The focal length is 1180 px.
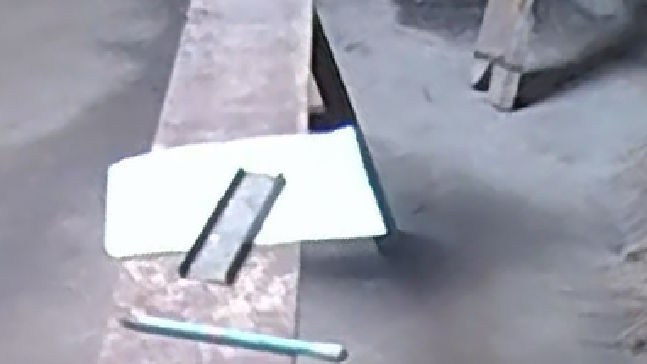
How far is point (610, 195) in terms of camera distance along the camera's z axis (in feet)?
5.643

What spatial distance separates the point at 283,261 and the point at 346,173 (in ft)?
0.423

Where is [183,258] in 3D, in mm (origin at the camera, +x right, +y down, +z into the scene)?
(-102, 56, 861)

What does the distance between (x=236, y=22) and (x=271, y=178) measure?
0.308 m

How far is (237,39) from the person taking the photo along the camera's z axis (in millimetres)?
1181

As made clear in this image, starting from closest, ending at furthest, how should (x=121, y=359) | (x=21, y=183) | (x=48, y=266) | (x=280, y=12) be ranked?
(x=121, y=359) → (x=280, y=12) → (x=48, y=266) → (x=21, y=183)

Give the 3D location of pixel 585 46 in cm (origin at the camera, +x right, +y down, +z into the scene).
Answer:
(46.9, -24.4, 213.2)

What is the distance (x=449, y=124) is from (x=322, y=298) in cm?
47.2

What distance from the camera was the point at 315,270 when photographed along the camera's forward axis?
1.648 metres

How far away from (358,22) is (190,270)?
1.490m

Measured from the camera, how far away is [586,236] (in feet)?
5.451

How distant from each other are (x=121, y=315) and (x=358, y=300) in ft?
2.675

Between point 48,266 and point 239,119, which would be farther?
point 48,266

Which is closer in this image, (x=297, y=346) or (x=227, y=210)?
(x=297, y=346)

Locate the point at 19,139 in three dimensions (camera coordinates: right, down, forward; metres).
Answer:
(-0.521, -0.072, 1.999)

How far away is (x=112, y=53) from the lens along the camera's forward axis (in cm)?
231.2

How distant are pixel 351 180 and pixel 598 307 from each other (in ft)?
2.217

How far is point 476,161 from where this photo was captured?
6.046 ft

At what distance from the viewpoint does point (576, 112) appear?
196.2 cm

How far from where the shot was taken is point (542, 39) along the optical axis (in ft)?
7.227

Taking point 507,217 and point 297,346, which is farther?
point 507,217

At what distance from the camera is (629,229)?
1.599 meters

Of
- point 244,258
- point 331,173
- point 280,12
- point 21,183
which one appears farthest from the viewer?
point 21,183
